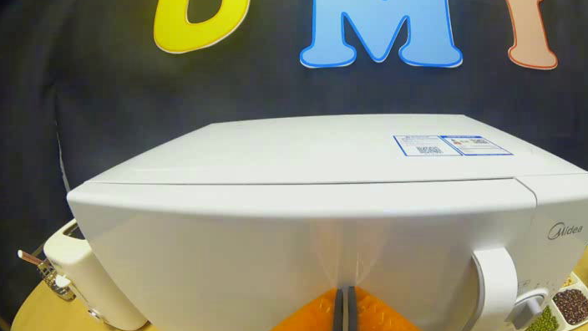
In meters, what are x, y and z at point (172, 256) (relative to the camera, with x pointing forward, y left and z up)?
(0.148, 0.077, -0.060)

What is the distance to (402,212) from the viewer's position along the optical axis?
0.11 meters

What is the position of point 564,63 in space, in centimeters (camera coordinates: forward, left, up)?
(36.3, -61.7, 31.3)

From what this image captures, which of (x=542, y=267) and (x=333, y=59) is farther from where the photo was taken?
(x=333, y=59)

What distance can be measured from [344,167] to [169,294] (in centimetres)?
17.0

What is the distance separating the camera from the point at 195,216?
0.13 m

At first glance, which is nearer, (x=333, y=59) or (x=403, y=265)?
(x=403, y=265)

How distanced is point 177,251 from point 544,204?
0.20 meters

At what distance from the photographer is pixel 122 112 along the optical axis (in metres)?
0.61

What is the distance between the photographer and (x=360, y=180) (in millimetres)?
130

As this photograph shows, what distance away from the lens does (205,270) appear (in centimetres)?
14.6

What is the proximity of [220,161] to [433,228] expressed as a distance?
0.14 m

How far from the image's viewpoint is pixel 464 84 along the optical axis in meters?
0.46

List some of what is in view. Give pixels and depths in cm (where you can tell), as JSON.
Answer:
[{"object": "closed microwave", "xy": [343, 222], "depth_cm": 11.3}, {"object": "white divided dish", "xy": [565, 313]}, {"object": "cream toaster", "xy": [88, 281]}, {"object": "knob", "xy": [529, 308], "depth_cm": 10.6}]

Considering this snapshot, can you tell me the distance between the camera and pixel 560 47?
354 millimetres

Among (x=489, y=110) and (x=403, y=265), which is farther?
(x=489, y=110)

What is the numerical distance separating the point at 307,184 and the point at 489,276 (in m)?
0.10

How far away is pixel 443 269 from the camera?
11.4 cm
